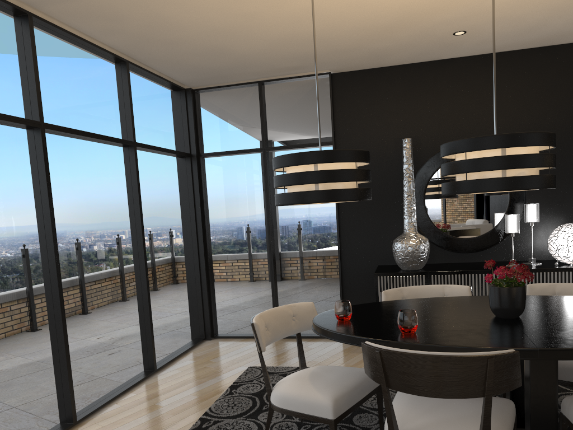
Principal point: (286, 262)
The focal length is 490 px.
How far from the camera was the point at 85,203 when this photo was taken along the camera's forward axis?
367 centimetres

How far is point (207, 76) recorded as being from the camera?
15.9ft

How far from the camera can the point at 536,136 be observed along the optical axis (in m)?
2.25

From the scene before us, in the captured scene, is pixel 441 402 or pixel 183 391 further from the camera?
pixel 183 391

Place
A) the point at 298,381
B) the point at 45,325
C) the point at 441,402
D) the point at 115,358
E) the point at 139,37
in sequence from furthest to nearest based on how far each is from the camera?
the point at 115,358
the point at 139,37
the point at 45,325
the point at 298,381
the point at 441,402

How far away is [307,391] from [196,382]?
1.81m

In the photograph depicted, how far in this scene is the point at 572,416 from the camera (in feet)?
7.43

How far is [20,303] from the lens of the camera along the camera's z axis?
304cm

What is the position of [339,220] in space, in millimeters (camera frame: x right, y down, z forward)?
(557, -432, 5147)

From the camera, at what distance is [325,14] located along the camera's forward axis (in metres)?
3.47

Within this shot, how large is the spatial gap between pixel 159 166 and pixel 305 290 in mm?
1960

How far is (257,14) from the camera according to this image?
3.39 meters

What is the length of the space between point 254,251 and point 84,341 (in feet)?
7.30

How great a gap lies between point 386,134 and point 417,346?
3229mm

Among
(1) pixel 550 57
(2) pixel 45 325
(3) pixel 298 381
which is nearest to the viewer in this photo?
(3) pixel 298 381

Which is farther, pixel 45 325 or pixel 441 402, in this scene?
pixel 45 325

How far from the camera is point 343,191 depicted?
2.49 meters

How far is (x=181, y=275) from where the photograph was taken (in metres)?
5.11

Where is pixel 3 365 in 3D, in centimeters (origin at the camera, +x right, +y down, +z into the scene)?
(-166, 60, 290)

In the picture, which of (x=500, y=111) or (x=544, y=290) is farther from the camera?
(x=500, y=111)

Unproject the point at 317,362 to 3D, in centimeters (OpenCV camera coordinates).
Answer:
(28, 91, 449)

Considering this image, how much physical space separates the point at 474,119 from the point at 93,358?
3993 millimetres

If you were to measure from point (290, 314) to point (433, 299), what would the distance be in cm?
92
